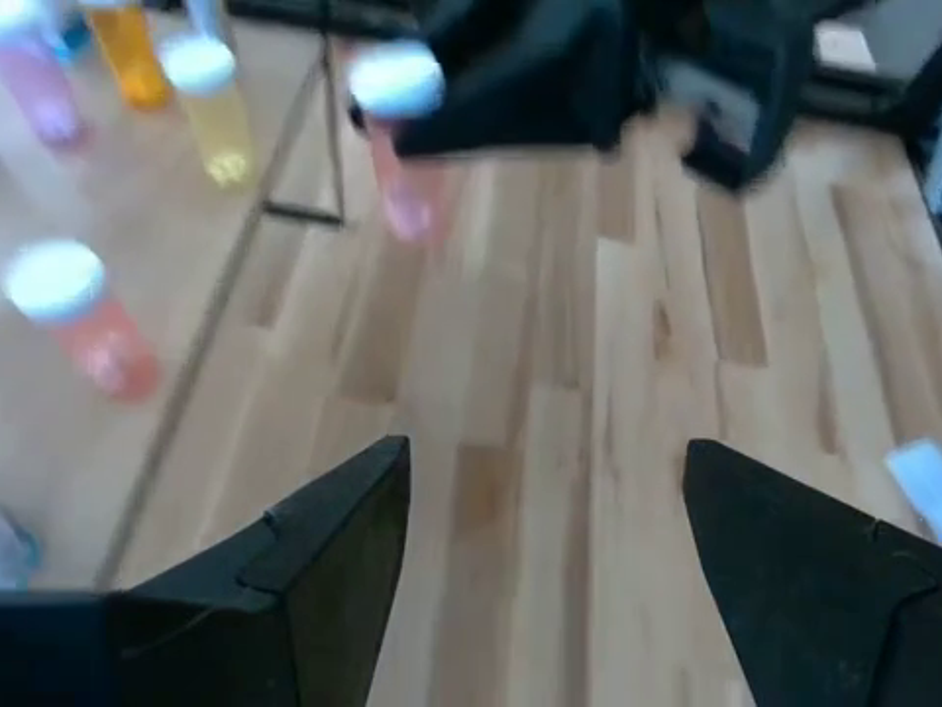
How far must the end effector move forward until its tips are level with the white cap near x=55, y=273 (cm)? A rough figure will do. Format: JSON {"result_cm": 9}
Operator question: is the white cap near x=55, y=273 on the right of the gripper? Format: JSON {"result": false}
